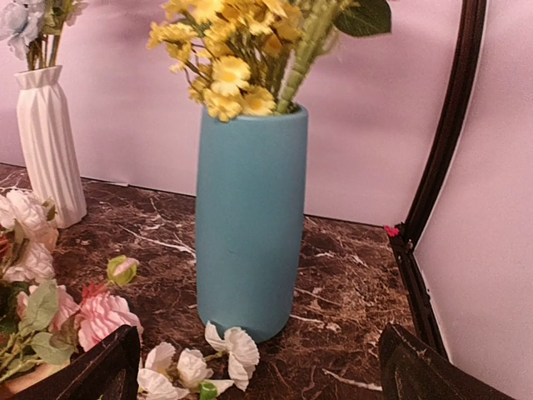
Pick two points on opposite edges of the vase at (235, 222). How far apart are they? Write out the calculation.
True size ≈ 8.0 cm
Opposite edges: (195, 220), (302, 226)
Apparent size = sqrt((302 - 195)^2 + (226 - 220)^2) = 107 px
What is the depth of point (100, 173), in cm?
54.0
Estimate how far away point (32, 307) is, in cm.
18.3
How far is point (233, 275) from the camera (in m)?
0.208
